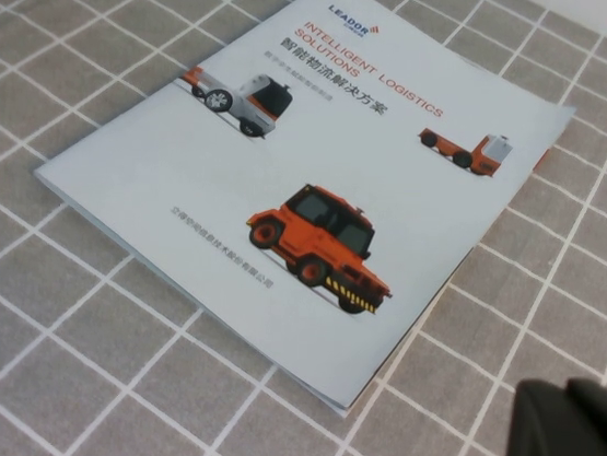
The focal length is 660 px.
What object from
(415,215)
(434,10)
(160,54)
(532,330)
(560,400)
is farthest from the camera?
(434,10)

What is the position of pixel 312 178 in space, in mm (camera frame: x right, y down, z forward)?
(5, -31, 413)

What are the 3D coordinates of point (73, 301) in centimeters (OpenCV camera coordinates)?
(-11.6, 3.7, 33.4)

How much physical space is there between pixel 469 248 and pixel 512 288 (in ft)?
0.11

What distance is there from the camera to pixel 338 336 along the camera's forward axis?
34.9cm

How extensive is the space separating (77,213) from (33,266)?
0.129 ft

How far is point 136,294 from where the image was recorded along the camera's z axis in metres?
0.34

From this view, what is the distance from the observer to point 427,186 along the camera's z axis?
0.43 m

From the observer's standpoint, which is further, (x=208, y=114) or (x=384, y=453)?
(x=208, y=114)

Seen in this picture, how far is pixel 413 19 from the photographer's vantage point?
21.37 inches

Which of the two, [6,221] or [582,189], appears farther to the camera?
[582,189]

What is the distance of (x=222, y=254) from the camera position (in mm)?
366

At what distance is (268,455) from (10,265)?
6.41 inches

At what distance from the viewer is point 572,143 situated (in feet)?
1.60

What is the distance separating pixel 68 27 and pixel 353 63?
0.20 meters

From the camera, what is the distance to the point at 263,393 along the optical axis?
32.4cm

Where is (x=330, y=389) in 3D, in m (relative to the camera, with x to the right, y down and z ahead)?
(0.014, 0.081, 0.329)

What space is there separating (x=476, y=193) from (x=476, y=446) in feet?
0.56

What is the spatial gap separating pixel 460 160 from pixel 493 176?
0.02 m

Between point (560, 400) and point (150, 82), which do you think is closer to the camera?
point (560, 400)

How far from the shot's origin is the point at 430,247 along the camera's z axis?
1.310 feet

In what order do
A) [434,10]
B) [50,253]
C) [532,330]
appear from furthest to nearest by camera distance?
[434,10] > [532,330] > [50,253]

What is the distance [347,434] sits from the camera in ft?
1.05
